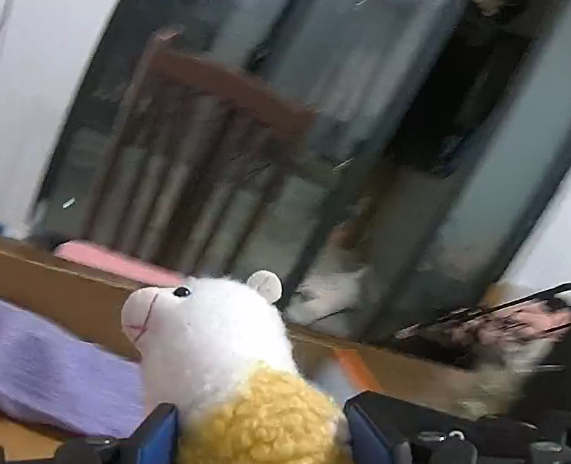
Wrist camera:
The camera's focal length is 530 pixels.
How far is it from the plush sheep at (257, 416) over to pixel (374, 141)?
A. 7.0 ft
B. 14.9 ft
A
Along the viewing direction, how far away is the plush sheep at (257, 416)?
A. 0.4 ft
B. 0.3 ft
A
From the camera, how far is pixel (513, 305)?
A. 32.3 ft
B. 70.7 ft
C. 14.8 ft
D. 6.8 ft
D
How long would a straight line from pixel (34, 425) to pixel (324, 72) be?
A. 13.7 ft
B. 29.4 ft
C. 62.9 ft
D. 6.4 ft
D
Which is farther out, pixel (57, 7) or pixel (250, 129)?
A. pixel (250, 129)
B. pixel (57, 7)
B
